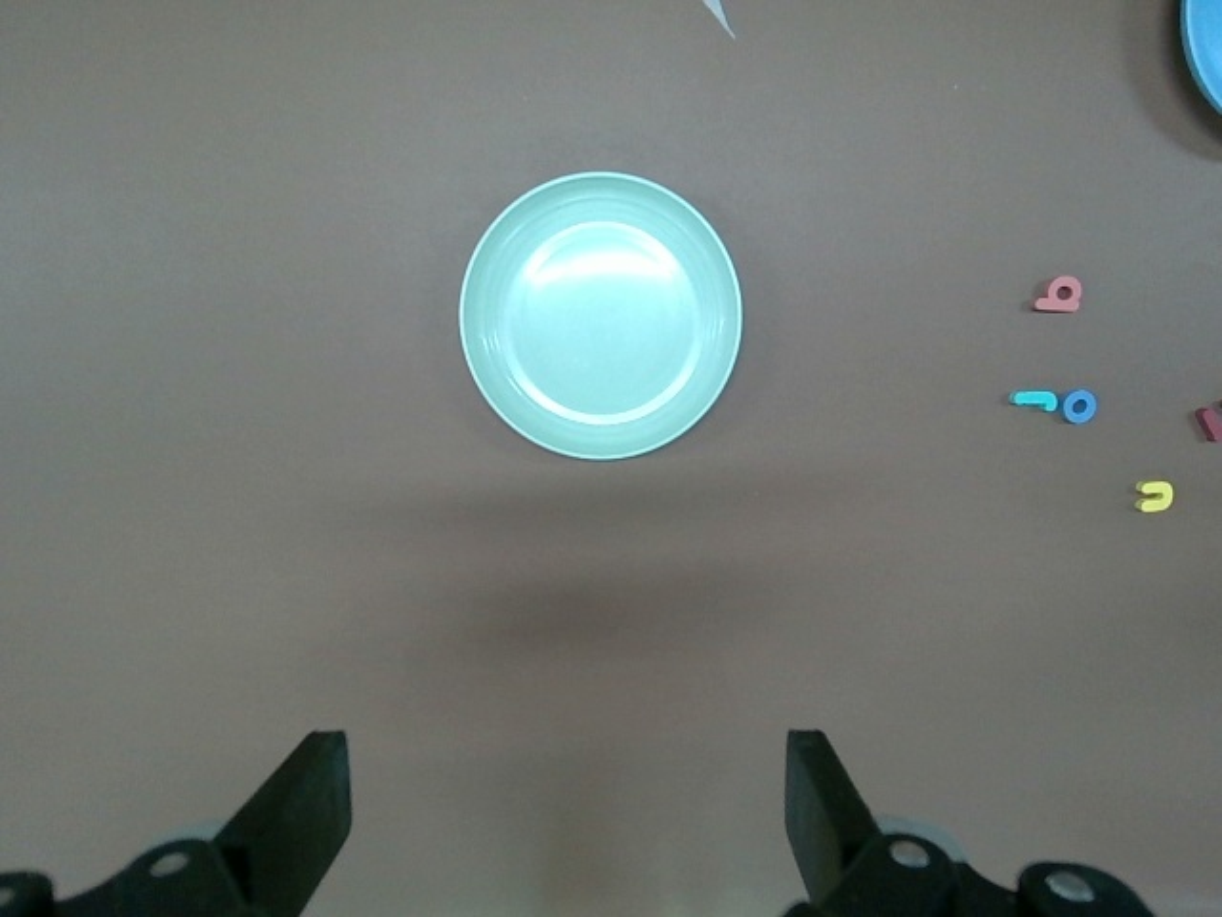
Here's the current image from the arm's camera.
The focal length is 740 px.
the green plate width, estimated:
7.7 inches
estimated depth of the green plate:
21.1 inches
